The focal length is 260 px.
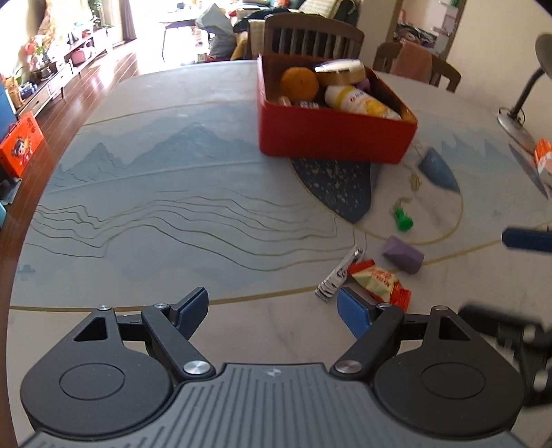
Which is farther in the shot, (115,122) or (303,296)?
(115,122)

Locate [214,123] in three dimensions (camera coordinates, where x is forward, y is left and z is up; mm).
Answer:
(302, 74, 133)

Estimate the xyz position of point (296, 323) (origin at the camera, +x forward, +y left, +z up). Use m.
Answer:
(0.175, -0.017, -0.068)

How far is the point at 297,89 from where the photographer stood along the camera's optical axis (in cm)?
30.1

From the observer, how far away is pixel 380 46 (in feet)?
2.374

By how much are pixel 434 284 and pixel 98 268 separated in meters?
0.299

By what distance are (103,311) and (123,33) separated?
4.879 m

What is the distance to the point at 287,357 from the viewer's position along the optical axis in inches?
6.34

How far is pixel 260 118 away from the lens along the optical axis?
0.245 m

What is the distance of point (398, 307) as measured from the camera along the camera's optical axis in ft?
0.308

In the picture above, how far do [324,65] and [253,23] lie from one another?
5.041 feet

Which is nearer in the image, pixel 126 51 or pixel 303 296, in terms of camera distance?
pixel 303 296

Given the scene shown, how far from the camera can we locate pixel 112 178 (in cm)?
23.9

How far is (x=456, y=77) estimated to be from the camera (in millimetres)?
762

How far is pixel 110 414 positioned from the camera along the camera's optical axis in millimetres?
36

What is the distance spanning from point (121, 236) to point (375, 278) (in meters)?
0.215

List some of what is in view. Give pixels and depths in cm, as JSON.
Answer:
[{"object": "round gold-sided tin", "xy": [341, 72], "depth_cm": 28.5}, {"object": "red tin box", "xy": [331, 138], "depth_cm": 25.3}, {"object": "orange ball", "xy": [298, 84], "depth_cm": 29.7}, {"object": "yellow-and-white bottle", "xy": [358, 99], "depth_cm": 28.1}]

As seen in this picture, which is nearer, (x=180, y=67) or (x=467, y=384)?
(x=467, y=384)
